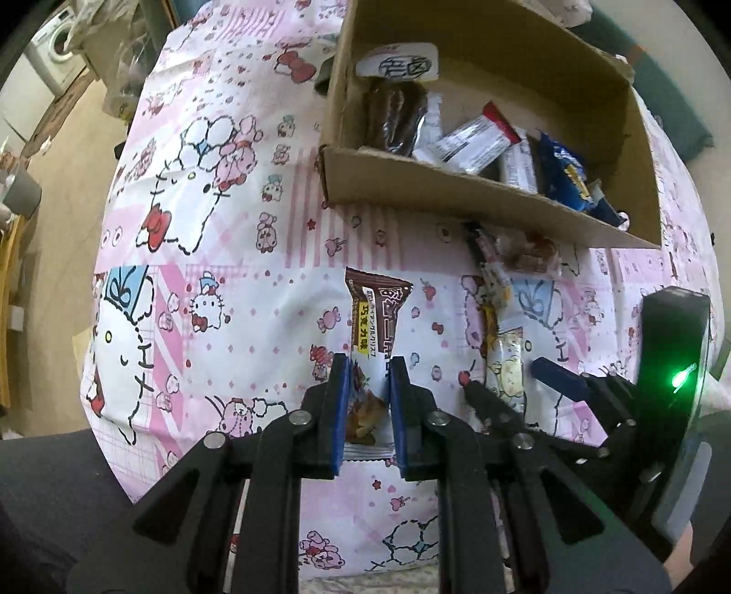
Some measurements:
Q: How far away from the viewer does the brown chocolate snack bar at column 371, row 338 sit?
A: about 4.4 inches
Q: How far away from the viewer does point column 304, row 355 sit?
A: about 6.6 inches
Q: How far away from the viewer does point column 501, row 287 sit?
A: about 7.3 inches
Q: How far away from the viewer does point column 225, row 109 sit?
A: about 7.8 inches
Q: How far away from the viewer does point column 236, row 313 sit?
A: about 6.5 inches
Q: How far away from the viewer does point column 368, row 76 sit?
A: about 7.4 inches
